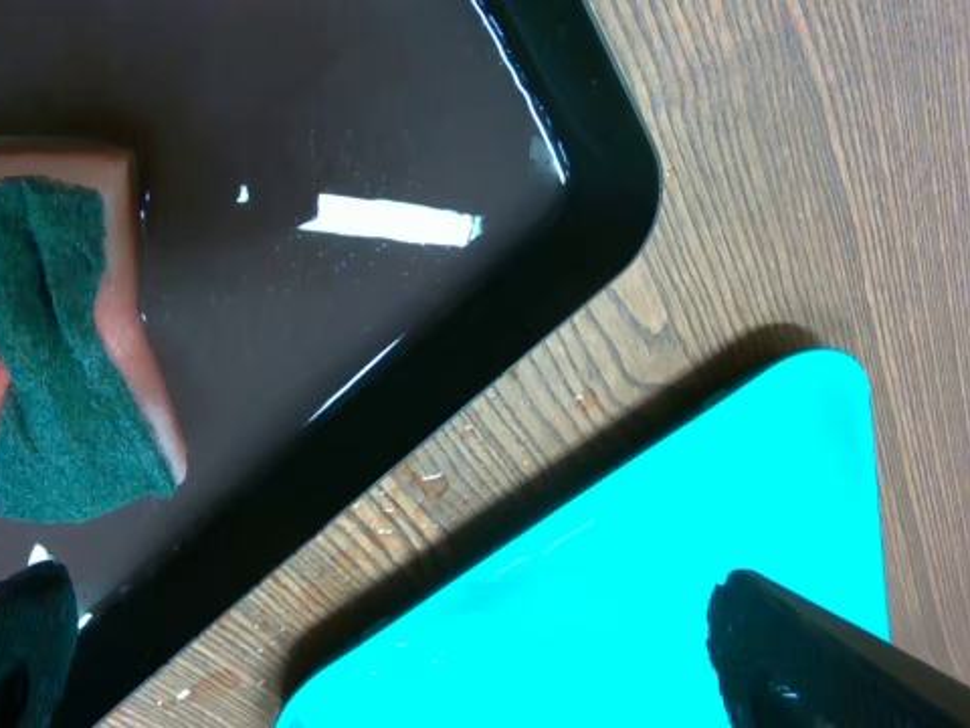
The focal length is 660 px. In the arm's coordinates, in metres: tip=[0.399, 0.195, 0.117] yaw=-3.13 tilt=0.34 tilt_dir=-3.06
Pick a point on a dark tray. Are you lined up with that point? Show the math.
Dark tray: pixel (443, 104)
Spot straight below the gripper: (259, 320)
Error right in the picture ≈ 0.057 m
Error up in the picture ≈ 0.060 m
Picture right, in the arm's axes = (cos(yaw), sin(yaw)) = (cos(-3.13), sin(-3.13)) = (-1.000, -0.012)
Picture up, in the arm's axes = (-sin(yaw), cos(yaw)) = (0.012, -1.000)
Move = error right × picture right + error up × picture up = 0.057 × (-1.000, -0.012) + 0.060 × (0.012, -1.000) = (-0.056, -0.061) m
Target = tip + move = (0.399, 0.195) + (-0.056, -0.061) = (0.343, 0.134) m
Distance to move = √((-0.056)² + (-0.061)²) = 0.083 m
Lined up (within 0.02 m)? 0.083 ≥ 0.02, so no
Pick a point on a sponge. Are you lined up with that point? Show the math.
Sponge: pixel (17, 239)
Spot straight below the gripper: (259, 320)
Error right in the picture ≈ -0.055 m
Error up in the picture ≈ 0.036 m
Picture right, in the arm's axes = (cos(yaw), sin(yaw)) = (cos(-3.13), sin(-3.13)) = (-1.000, -0.012)
Picture up, in the arm's axes = (-sin(yaw), cos(yaw)) = (0.012, -1.000)
Move = error right × picture right + error up × picture up = -0.055 × (-1.000, -0.012) + 0.036 × (0.012, -1.000) = (0.055, -0.035) m
Target = tip + move = (0.399, 0.195) + (0.055, -0.035) = (0.454, 0.160) m
Distance to move = √(0.055² + (-0.035)²) = 0.065 m
Lined up (within 0.02 m)? 0.065 ≥ 0.02, so no
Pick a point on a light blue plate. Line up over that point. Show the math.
Light blue plate: pixel (556, 640)
Spot straight below the gripper: (259, 320)
Error right in the picture ≈ 0.128 m
Error up in the picture ≈ -0.181 m
Picture right, in the arm's axes = (cos(yaw), sin(yaw)) = (cos(-3.13), sin(-3.13)) = (-1.000, -0.012)
Picture up, in the arm's axes = (-sin(yaw), cos(yaw)) = (0.012, -1.000)
Move = error right × picture right + error up × picture up = 0.128 × (-1.000, -0.012) + (-0.181) × (0.012, -1.000) = (-0.130, 0.179) m
Target = tip + move = (0.399, 0.195) + (-0.130, 0.179) = (0.269, 0.374) m
Distance to move = √((-0.130)² + 0.179²) = 0.221 m
Lined up to begin with (within 0.02 m)? 0.221 ≥ 0.02, so no
